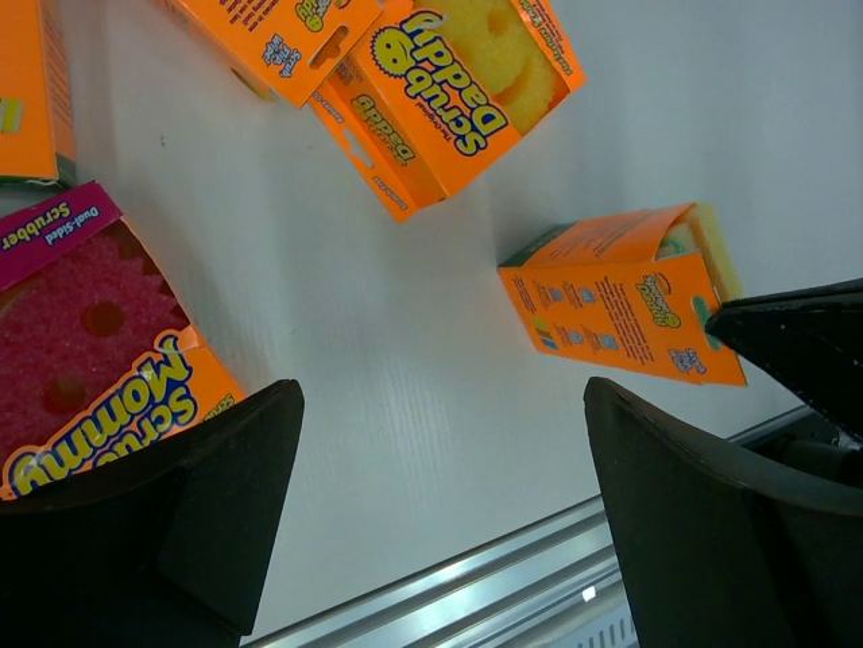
direction to move the box near x=612, y=290 to reach the orange pack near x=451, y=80, left or right: left
The vertical direction in the picture that takes the box near x=612, y=290 to the orange pack is up.
